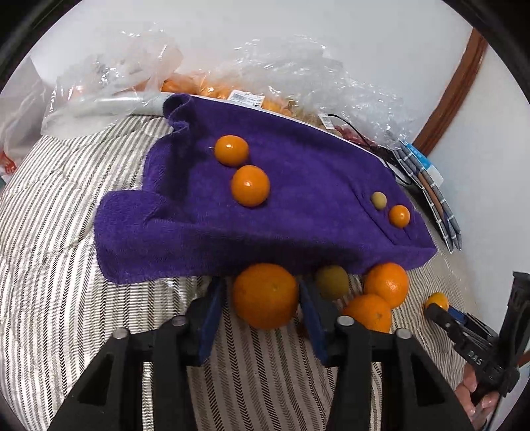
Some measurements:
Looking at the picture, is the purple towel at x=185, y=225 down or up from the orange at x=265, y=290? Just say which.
up
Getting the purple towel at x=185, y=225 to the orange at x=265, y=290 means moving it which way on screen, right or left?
right
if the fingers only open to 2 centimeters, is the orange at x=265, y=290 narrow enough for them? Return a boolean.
false
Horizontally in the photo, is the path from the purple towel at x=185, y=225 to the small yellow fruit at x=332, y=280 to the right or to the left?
right
